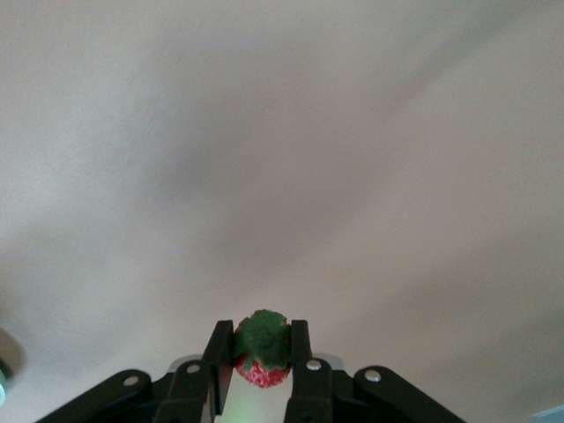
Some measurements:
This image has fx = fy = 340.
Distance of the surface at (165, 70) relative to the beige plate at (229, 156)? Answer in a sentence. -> There isn't a beige plate in this view.
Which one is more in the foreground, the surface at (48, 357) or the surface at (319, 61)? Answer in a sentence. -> I'd say the surface at (319, 61).
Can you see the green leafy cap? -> Yep.
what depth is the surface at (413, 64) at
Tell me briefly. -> Approximately 11.0 inches.
